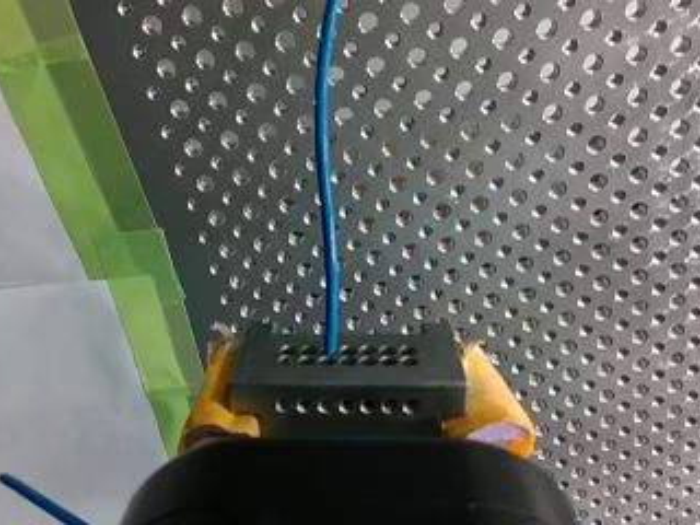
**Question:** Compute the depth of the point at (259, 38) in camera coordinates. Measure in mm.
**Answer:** 316 millimetres

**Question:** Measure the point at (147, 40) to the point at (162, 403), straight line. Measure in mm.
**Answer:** 221 millimetres

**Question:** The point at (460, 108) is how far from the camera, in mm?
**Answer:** 328 millimetres

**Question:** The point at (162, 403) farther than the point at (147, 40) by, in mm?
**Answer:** 100 millimetres

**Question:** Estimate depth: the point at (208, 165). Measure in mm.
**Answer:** 344 millimetres

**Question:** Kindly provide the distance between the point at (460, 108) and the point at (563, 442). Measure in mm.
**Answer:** 229 millimetres

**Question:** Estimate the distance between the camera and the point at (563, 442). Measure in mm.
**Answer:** 423 millimetres

